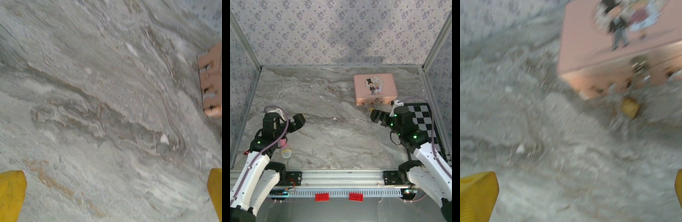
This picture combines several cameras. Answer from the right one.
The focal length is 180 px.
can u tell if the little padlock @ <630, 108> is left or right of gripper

I'm going with right.

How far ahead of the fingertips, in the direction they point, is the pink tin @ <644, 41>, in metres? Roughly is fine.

About 0.18 metres.

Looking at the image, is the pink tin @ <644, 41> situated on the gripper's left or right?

That's right.

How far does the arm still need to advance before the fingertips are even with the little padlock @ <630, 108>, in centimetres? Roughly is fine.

About 18 centimetres along the axis.

